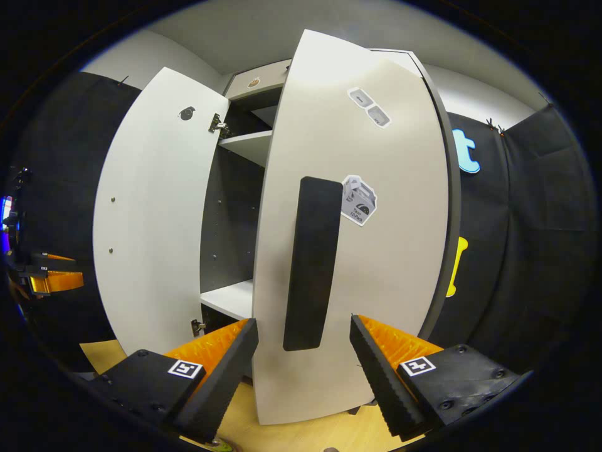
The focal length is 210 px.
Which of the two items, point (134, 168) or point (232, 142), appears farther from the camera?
point (232, 142)

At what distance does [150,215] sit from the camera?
0.300 m

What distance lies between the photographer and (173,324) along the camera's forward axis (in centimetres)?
33.8

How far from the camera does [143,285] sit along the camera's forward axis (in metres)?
0.284

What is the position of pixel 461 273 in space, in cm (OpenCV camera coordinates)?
(68.1, 22.1, 62.5)

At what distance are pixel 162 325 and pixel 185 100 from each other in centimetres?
57.0

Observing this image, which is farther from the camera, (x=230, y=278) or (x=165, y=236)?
(x=230, y=278)

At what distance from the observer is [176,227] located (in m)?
0.362

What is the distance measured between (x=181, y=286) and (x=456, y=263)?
3.134 feet

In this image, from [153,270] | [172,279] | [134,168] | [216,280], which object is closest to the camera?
[134,168]

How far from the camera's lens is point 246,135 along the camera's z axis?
43.1cm

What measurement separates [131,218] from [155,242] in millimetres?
77

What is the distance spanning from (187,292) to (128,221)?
0.750 feet

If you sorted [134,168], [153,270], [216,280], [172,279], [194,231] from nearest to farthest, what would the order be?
[134,168] → [153,270] → [172,279] → [194,231] → [216,280]

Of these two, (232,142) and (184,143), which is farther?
(232,142)

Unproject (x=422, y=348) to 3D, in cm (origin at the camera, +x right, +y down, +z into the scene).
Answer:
(6.9, 7.7, 7.7)

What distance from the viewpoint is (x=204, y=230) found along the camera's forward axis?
43.9 cm

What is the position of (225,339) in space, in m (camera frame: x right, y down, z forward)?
(-0.050, 0.085, 0.105)

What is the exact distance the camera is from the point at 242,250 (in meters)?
0.582

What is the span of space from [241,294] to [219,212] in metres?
0.249

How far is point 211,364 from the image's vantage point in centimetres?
7.4

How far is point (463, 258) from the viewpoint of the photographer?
0.629 meters

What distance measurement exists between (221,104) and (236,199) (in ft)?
1.027
